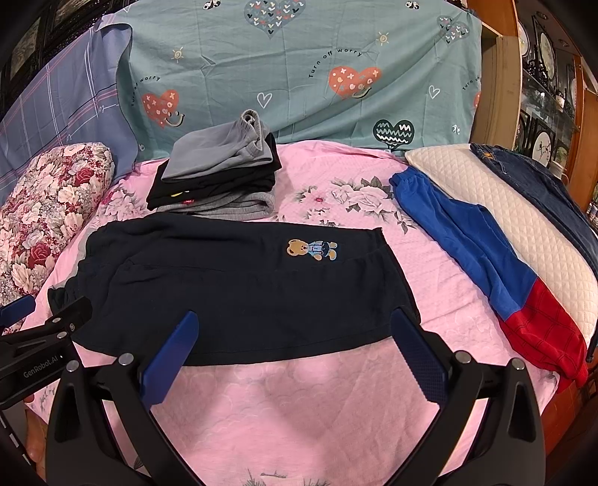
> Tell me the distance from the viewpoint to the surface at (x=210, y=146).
425 mm
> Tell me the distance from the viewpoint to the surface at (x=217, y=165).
379 mm
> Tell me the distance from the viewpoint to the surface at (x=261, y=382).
214 mm
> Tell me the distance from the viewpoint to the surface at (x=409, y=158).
569 mm
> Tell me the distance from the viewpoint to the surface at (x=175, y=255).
352 mm
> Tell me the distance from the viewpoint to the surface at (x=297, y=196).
494 mm
